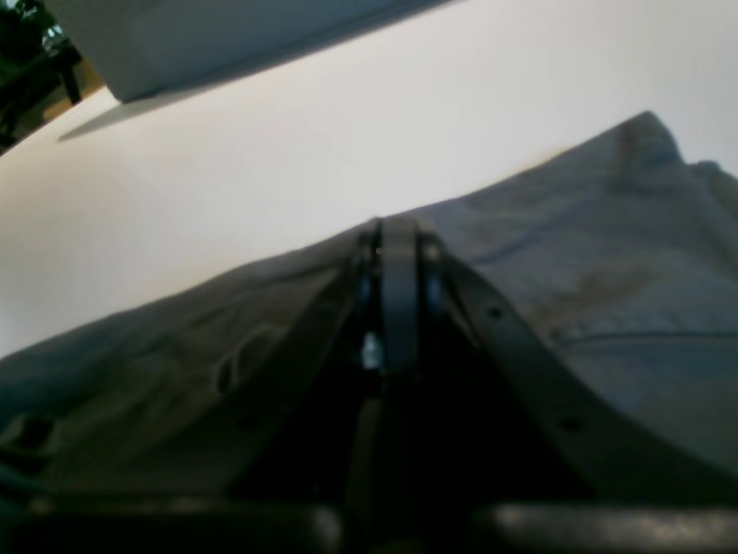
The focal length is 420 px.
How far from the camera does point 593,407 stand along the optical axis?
59mm

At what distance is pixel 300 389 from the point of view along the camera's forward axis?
0.222ft

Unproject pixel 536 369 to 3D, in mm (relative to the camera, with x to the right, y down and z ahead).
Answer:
(28, 15, 67)

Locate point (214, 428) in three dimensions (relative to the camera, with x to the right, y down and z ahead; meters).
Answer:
(-0.021, 0.021, 0.060)

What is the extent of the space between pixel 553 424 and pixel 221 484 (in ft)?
0.142

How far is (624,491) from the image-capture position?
0.045m

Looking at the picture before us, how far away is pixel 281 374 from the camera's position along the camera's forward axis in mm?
72

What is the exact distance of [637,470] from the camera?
0.048 metres

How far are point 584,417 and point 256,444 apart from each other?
4.5 centimetres

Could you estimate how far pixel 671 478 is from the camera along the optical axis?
4.7cm

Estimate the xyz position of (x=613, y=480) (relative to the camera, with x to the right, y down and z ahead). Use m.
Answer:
(0.029, 0.024, 0.047)

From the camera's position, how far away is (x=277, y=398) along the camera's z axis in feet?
0.216

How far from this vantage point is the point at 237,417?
0.062m

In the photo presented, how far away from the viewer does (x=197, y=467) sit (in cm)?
5.3
